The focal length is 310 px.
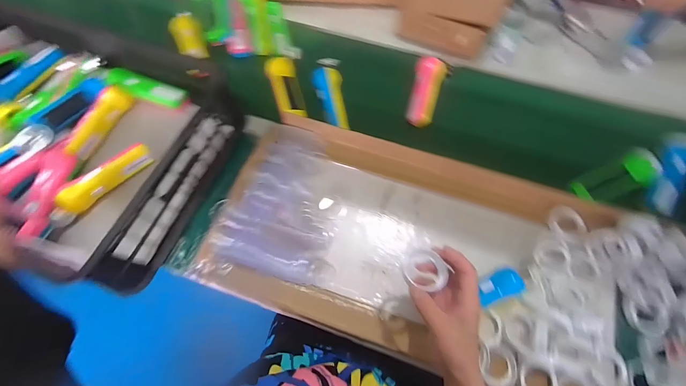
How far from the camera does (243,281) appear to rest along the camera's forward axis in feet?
1.72

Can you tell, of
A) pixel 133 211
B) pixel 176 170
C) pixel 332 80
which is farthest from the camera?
pixel 332 80

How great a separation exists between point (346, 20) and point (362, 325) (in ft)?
2.39

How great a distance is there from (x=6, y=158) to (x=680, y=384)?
1.06m

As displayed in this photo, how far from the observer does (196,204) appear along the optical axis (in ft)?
1.82

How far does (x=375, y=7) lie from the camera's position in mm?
753

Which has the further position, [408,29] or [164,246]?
[408,29]

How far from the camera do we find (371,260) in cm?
52.3

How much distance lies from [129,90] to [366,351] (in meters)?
0.67

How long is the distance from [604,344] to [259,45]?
86.4 centimetres

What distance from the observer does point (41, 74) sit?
2.144 ft

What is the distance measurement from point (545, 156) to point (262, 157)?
0.56 metres

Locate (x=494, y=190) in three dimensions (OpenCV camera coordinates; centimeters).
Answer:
(34.1, -0.5, 68.4)

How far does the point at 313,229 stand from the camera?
53.5 centimetres

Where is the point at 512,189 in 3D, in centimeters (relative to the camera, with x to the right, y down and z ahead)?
(36.3, -0.7, 65.4)

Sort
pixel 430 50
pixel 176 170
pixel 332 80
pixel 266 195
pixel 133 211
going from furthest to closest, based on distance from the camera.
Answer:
pixel 430 50
pixel 332 80
pixel 266 195
pixel 176 170
pixel 133 211

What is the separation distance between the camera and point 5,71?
634 millimetres

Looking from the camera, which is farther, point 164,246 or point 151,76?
point 151,76

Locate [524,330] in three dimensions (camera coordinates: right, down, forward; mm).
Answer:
(278, 211, 467)

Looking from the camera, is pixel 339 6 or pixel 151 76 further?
pixel 339 6

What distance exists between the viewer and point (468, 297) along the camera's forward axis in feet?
1.13

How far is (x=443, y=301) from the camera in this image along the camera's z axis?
0.37 meters

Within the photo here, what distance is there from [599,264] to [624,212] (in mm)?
93
